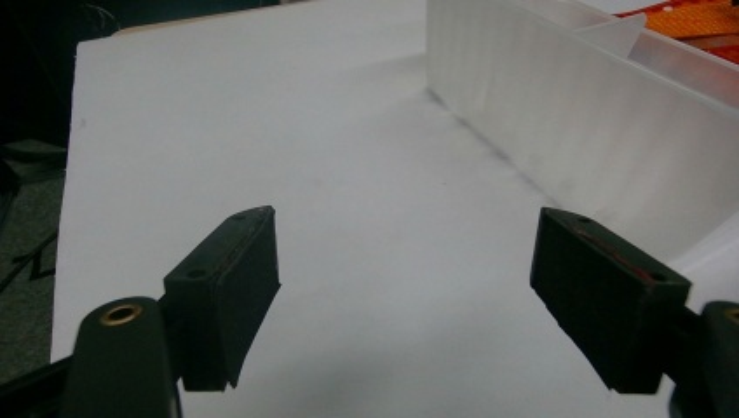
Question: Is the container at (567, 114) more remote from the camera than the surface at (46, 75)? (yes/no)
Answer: No.

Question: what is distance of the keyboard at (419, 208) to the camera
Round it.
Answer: Keyboard not visible.

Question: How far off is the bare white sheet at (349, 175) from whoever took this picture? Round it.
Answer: 25cm.

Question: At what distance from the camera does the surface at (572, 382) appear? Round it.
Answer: 16cm.

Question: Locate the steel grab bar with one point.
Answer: Not in view.

